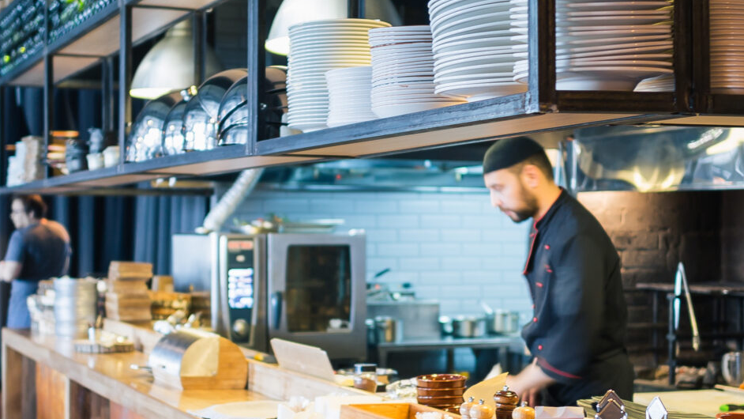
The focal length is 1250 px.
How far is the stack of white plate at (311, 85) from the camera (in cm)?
340.0
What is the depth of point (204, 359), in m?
4.570
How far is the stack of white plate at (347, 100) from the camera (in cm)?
319.5
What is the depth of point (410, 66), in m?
2.869
